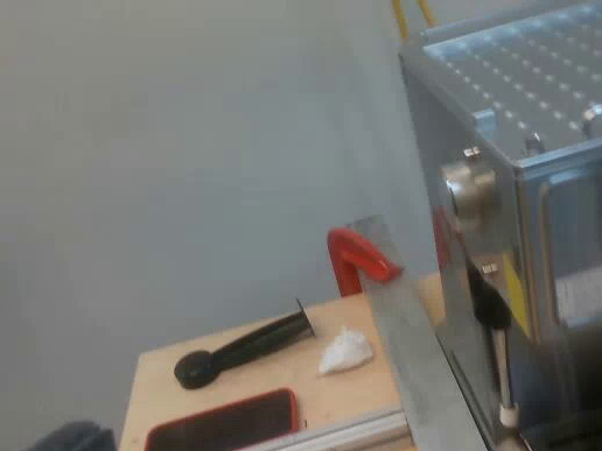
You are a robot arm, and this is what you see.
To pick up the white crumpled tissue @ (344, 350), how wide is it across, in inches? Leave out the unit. 2.1
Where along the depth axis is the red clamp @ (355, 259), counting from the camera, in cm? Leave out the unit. 79.1
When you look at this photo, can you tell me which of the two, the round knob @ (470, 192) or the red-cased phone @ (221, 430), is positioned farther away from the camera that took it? red-cased phone
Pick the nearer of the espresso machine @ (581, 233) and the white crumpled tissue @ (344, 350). espresso machine
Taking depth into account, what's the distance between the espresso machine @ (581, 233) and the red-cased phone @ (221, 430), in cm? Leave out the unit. 44.7
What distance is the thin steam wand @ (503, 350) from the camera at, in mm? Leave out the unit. 489
